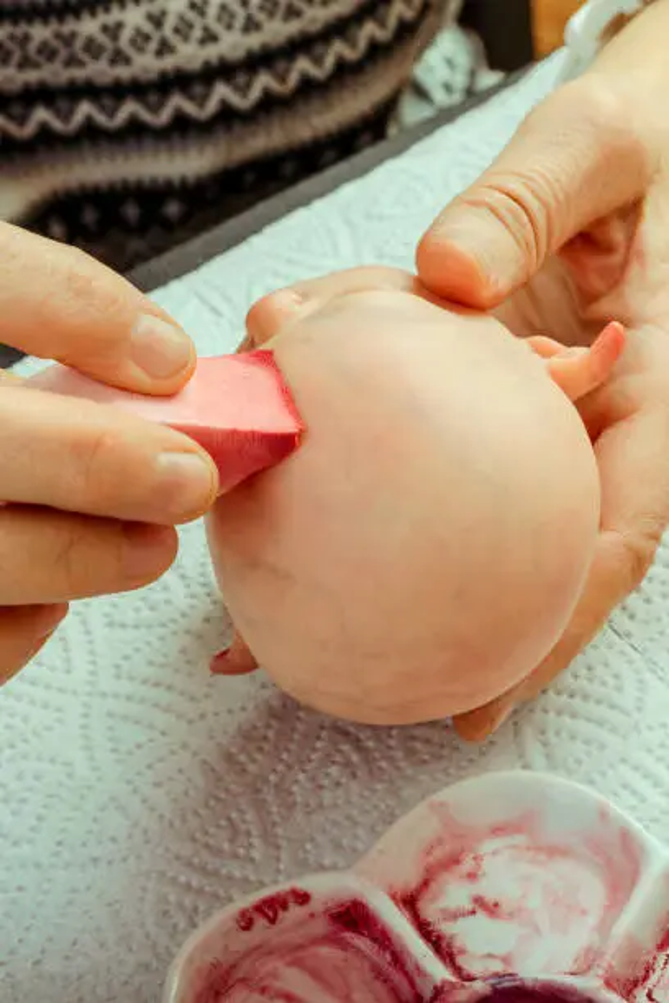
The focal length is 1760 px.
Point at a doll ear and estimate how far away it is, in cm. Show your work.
Position in the image: (582, 361)
Edges: (548, 371), (623, 349)
Apparent span = √((623 − 548)² + (371 − 349)²) = 78 px
True span ≈ 1.7 cm
Distance from the camera = focal length × true span / apparent span = 1760 × 1.7 / 78 = 38.4 cm
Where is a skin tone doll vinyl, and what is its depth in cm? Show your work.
Position in the image: (391, 497)
Edges: (282, 295), (499, 689)
Apparent span = √((499 − 282)² + (689 − 295)²) = 450 px
True span ≈ 9.0 cm
Distance from the camera = focal length × true span / apparent span = 1760 × 9.0 / 450 = 35.2 cm
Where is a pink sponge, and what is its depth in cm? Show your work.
Position in the image: (212, 410)
Edges: (35, 377), (300, 426)
Apparent span = √((300 − 35)² + (426 − 377)²) = 269 px
True span ≈ 5.3 cm
Distance from the camera = focal length × true span / apparent span = 1760 × 5.3 / 269 = 34.7 cm
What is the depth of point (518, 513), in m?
0.350
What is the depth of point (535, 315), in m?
0.477
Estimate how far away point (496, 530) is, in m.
0.348
